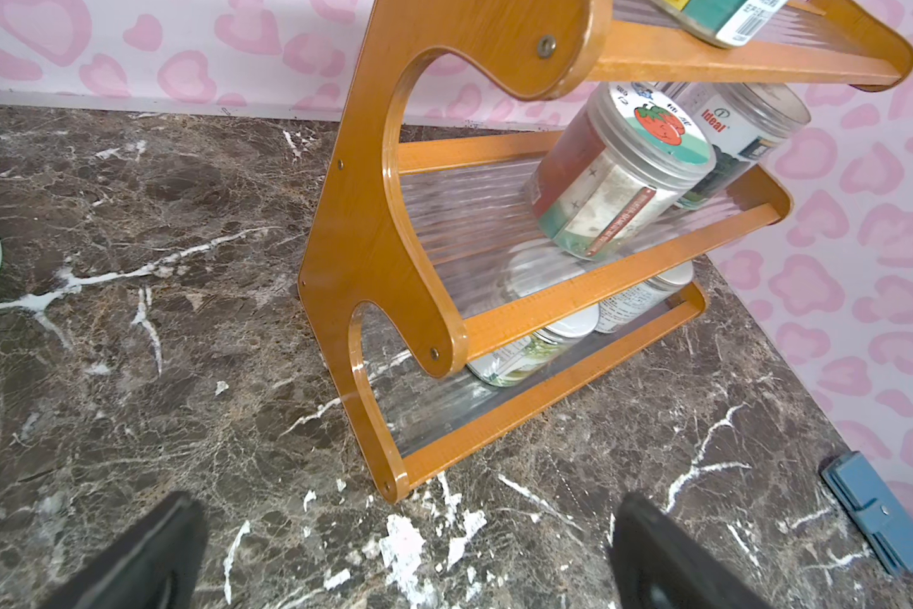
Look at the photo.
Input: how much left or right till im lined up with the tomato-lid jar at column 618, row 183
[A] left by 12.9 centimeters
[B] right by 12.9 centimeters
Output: B
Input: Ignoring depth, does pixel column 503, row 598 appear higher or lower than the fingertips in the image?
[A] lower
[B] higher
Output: A
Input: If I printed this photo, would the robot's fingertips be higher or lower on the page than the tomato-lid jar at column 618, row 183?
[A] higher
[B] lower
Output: B
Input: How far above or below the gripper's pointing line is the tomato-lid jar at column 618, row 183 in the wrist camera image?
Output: Up by 1.7 centimeters
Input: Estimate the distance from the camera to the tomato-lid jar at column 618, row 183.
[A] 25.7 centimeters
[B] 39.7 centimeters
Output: A
